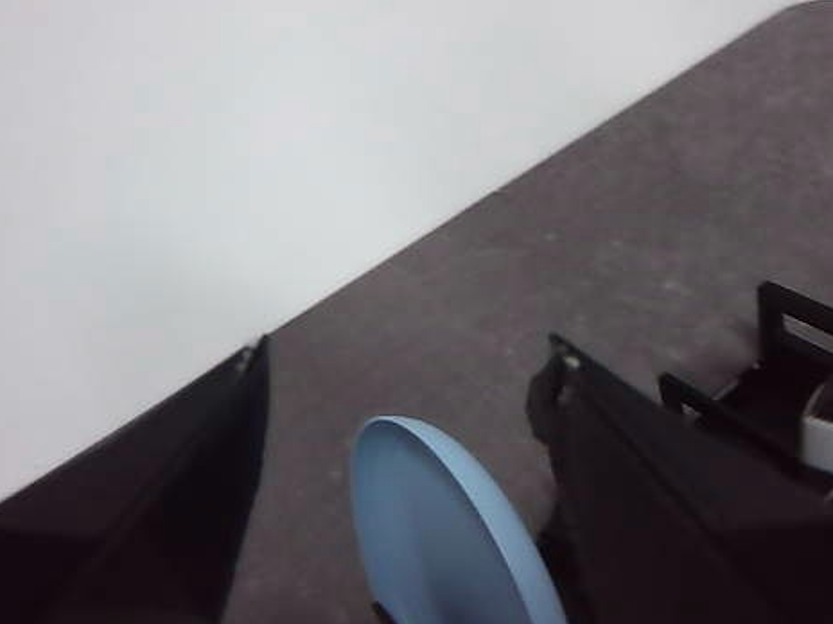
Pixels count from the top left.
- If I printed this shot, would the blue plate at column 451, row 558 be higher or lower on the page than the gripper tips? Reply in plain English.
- In the shot, the blue plate at column 451, row 558 appears lower than the gripper tips.
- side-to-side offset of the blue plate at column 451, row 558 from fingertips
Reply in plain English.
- Taken left-right from the claw, the blue plate at column 451, row 558 is located 2.6 centimeters to the right.
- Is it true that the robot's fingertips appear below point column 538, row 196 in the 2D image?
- Yes.
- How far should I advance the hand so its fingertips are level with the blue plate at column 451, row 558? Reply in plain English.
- The blue plate at column 451, row 558 lies ahead of the gripper tips, along the gripper axis, by 25.6 centimeters.
